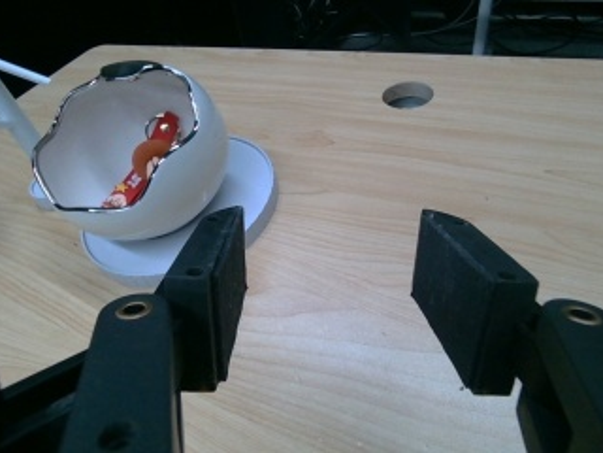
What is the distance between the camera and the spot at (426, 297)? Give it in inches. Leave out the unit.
3.9
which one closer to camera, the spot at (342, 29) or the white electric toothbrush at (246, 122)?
Can't see any white electric toothbrush.
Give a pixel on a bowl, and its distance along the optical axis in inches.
(181, 178), 10.3in
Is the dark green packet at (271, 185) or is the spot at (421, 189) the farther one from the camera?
No dark green packet visible.
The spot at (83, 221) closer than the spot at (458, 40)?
Yes.
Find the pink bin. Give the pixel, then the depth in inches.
No pink bin in view.
